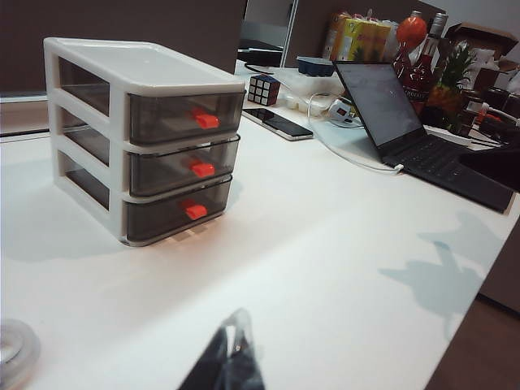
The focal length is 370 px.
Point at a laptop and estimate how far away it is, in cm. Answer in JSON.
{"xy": [428, 158], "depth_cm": 76.0}
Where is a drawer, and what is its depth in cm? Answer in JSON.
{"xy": [156, 218], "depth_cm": 36.4}
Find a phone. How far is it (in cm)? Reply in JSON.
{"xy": [273, 122], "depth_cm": 78.4}
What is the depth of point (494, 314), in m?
1.447
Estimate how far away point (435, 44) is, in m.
0.941
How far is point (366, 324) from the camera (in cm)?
33.6
